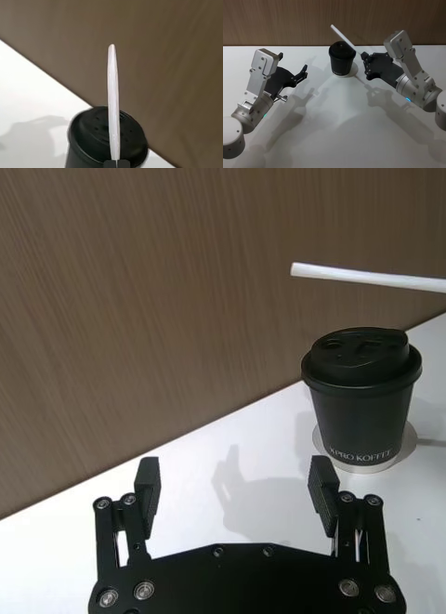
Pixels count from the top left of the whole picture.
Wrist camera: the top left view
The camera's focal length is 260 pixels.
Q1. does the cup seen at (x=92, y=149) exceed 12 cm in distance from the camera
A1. yes

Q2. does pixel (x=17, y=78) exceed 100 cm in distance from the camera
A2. no

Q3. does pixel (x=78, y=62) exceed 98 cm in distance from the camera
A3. no

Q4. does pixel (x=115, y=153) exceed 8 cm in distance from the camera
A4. yes

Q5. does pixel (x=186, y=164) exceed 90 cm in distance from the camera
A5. no

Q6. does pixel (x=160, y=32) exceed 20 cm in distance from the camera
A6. yes

